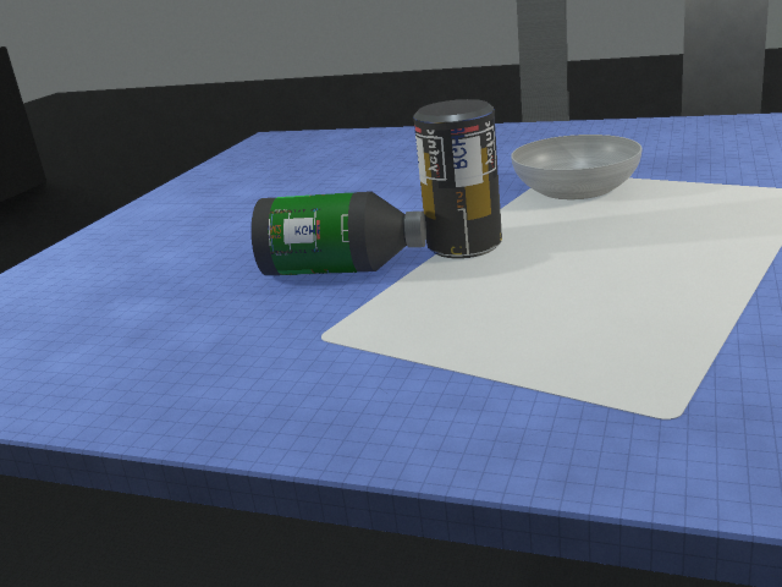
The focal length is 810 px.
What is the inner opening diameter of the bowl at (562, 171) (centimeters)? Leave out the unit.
12
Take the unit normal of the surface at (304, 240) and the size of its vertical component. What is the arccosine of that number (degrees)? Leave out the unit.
77
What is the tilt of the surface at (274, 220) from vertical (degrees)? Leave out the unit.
43
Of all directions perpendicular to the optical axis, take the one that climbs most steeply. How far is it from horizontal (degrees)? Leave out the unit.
66
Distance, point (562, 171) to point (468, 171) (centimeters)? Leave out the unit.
14
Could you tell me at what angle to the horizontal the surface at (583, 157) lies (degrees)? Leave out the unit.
52
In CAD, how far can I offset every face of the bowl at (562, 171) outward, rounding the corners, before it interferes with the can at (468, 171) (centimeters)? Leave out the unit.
8
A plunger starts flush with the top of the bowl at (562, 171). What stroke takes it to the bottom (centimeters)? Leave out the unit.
4
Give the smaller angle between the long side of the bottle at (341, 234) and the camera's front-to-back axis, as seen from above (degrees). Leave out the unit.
77
